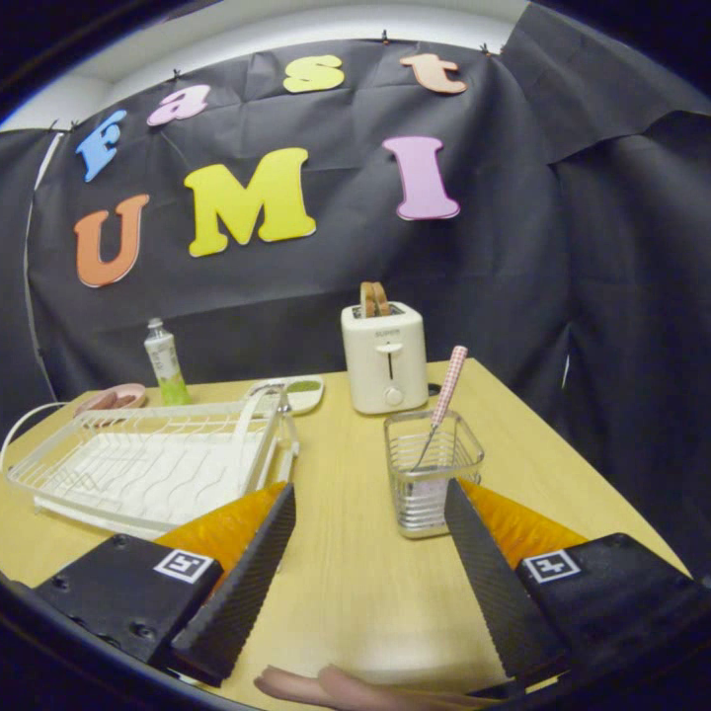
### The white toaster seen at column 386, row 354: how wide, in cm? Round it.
12

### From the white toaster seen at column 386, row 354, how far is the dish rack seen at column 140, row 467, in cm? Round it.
42

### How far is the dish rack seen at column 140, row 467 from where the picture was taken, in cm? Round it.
33

